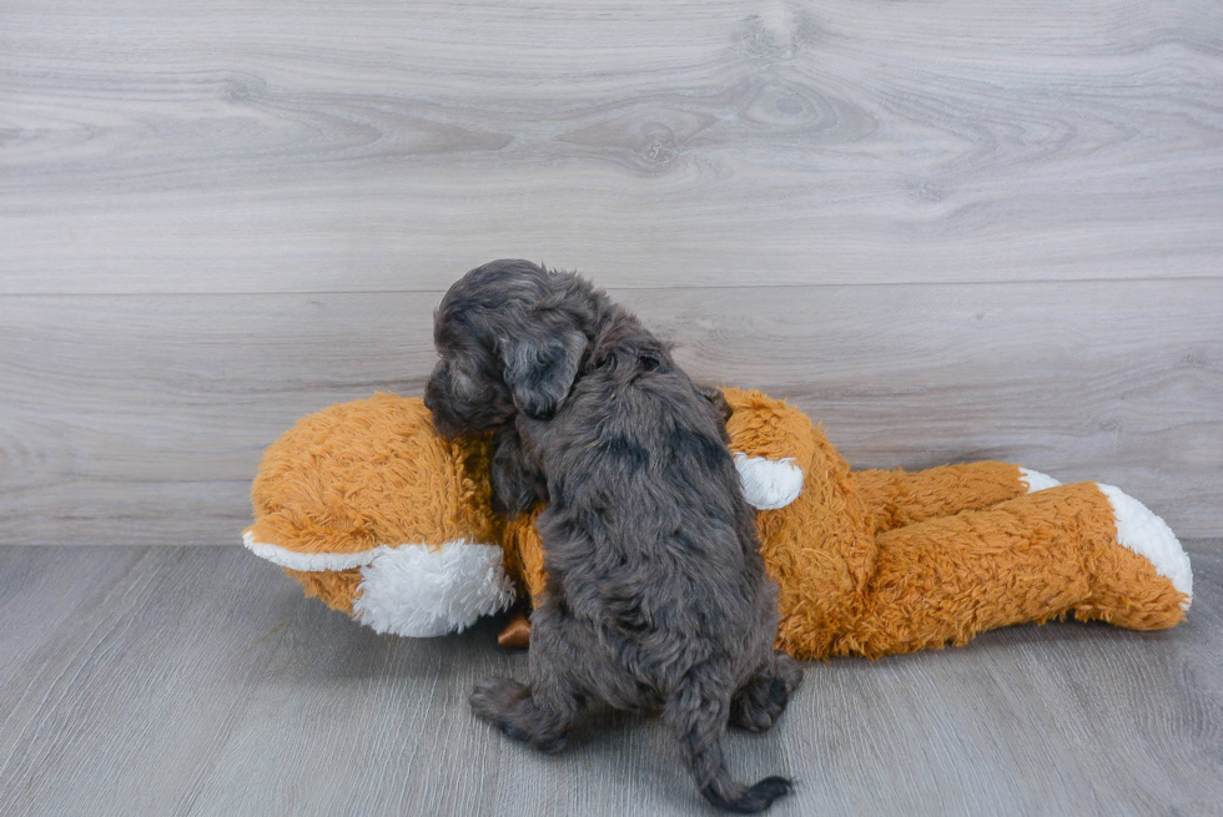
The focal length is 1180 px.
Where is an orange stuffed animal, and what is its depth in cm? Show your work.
Pixel: (813, 531)
Edge pixels: (258, 509), (1187, 561)
Size in pixels = sqrt((1187 - 258)**2 + (561 - 509)**2) = 930 px
True size ~ 60.0 cm
Depth = focal length * true size / size in pixels = 1180 * 60.0 / 930 = 76.1 cm
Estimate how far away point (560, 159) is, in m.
0.84
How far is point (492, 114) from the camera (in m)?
0.83
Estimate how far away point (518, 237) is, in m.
0.85
